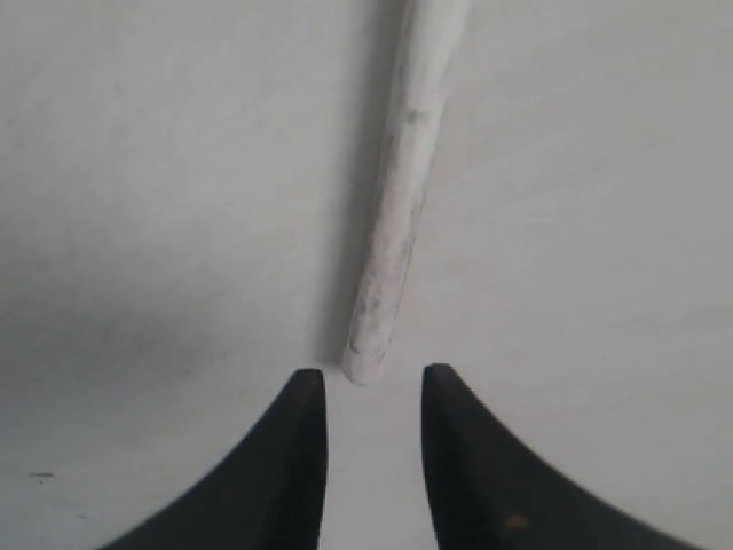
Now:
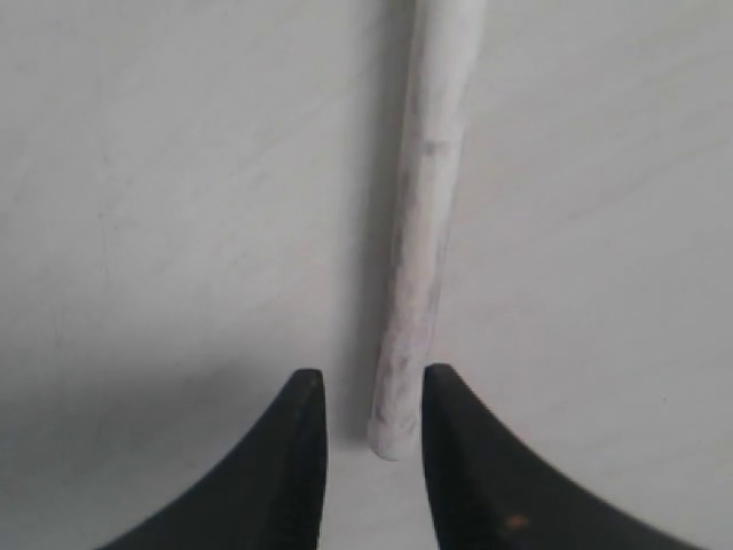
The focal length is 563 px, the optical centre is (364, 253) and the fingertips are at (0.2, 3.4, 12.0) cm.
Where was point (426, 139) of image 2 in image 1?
[409, 107]
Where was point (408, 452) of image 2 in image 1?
[376, 378]
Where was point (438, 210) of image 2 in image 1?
[415, 174]
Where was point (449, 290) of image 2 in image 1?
[422, 244]
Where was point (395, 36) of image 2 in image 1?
[389, 7]
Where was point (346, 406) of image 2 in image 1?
[325, 334]
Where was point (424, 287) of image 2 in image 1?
[399, 240]
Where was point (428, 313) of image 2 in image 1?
[401, 263]
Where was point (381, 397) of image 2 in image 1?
[356, 331]
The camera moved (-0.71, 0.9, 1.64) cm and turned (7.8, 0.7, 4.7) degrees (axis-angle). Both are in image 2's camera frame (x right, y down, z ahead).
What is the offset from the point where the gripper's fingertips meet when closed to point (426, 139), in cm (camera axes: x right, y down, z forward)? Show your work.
Same point in image 1: (409, 107)
Lens distortion: small
With the camera's turn undone = (409, 107) rotated by (-7.8, -0.7, -4.7) degrees = (392, 184)
Shift in y = 184 - 139 = 45 px
Pixels from centre = 184 - 253 = -69 px
Depth = (focal length · move down - pixels from centre · move ahead) / shift = (563 · 0.9 - (-69) · 1.64) / 45 = (506.7 - (-113.16)) / 45 = 619.86 / 45 = 13.8 cm
Right of the camera = (x - centre x) · depth / focal length = (426 - 364) · 13.8 / 563 = 1.5 cm
Down from the camera = (y - centre y) · depth / focal length = (139 - 253) · 13.8 / 563 = -2.8 cm
From the fingertips = (right, down, depth) - fingertips = (1.5, -2.8, 13.8) - (0.2, 3.4, 12.0) = (1.3, -6.2, 1.8) cm
Is that point where the fingertips would close? no
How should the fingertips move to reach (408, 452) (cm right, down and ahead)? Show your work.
Same point in image 1: (376, 378)
Lens distortion: small
With the camera's turn undone = (376, 378) rotated by (-7.8, -0.7, -4.7) degrees = (383, 460)
Shift in x = 383 - 408 = -25 px
Pixels from centre = 383 - 364 = 19 px
Depth = (focal length · move right - pixels from centre · move ahead) / shift = (563 · (-0.71) - 19 · 1.64) / (-25) = (-399.73 - 31.16) / (-25) = -430.89 / (-25) = 17.2 cm
Right of the camera = (x - centre x) · depth / focal length = (408 - 364) · 17.2 / 563 = 1.3 cm
Down from the camera = (y - centre y) · depth / focal length = (452 - 253) · 17.2 / 563 = 6.1 cm
From the fingertips = (right, down, depth) - fingertips = (1.3, 6.1, 17.2) - (0.2, 3.4, 12.0) = (1.1, 2.7, 5.2) cm
Is that point where the fingertips would close? no
